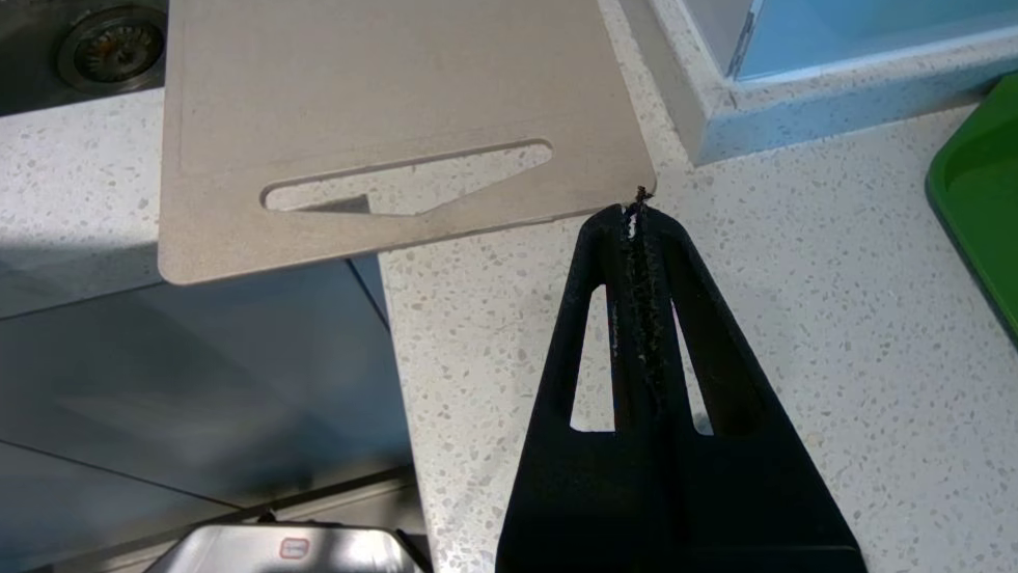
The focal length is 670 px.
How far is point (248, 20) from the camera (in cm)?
39.5
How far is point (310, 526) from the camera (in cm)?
85.9
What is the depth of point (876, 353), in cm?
31.6
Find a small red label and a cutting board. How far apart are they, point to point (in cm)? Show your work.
Small red label: at (295, 547), depth ~ 84.3 cm
Cutting board: at (391, 44), depth ~ 39.0 cm
Offset across the image ~ 55.4 cm
Depth offset = 84.3 - 39.0 = 45.3 cm
Straight-line distance = sqrt(offset across the image**2 + depth offset**2) = sqrt(55.4**2 + 45.3**2) = 71.6 cm
